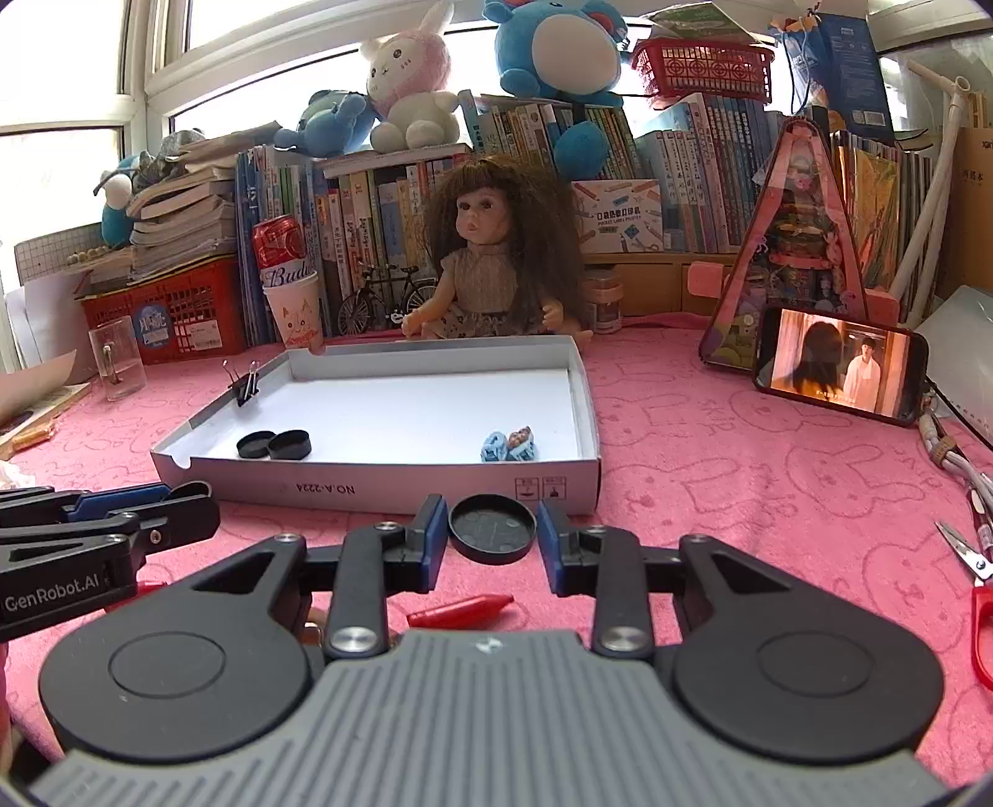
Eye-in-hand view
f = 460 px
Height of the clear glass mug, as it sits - 3.7in
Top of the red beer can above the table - 6.8in
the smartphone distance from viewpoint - 11.5in
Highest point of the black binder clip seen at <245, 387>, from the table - 1.5in
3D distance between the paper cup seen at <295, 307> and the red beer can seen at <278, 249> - 3.1in
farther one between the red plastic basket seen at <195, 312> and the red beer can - The red plastic basket
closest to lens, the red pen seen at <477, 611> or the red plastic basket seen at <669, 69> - The red pen
